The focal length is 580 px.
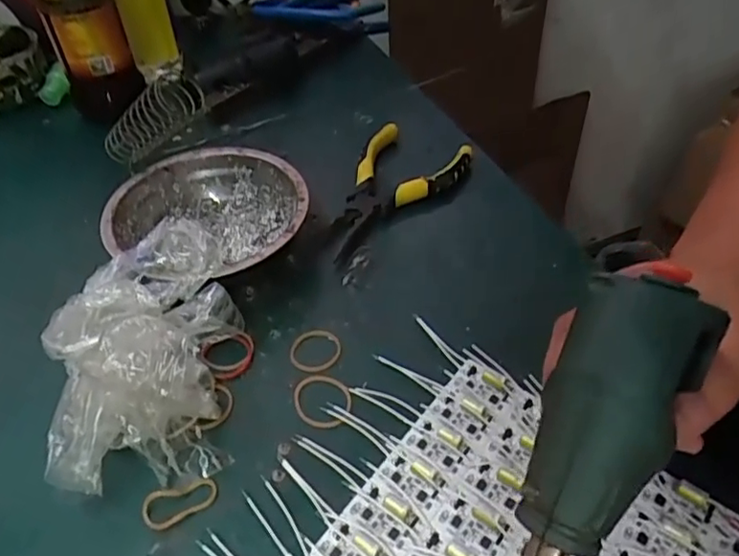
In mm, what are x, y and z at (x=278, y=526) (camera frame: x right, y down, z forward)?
(-42, 114, 266)

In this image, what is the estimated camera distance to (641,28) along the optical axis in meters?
0.73

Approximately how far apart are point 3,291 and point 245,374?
0.48 metres

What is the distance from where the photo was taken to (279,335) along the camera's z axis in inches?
13.55

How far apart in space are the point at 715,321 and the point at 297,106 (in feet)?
1.24

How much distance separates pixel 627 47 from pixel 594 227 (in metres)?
0.40

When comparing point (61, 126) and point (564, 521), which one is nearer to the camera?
point (564, 521)

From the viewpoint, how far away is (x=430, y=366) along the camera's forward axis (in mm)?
325

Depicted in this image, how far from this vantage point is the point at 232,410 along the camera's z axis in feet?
1.03

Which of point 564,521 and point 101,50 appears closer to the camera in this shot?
point 564,521

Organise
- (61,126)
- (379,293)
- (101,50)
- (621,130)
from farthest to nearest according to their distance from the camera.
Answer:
(621,130)
(61,126)
(101,50)
(379,293)

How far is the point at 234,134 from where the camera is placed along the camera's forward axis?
477mm

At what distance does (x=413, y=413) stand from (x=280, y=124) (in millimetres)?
278

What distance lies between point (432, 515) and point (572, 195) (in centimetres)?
84.1

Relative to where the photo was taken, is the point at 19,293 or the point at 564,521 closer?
the point at 564,521

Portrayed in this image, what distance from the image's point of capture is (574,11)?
66.9cm

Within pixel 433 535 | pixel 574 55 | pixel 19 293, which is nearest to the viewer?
pixel 433 535

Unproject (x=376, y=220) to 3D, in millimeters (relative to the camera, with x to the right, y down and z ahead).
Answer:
(5, -39, 395)

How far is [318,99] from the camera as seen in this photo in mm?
485

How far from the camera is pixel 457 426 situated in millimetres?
303

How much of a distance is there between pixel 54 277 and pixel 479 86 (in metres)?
0.57

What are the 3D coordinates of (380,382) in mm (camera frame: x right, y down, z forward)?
(6, 58, 322)

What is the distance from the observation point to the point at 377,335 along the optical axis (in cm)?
34.7
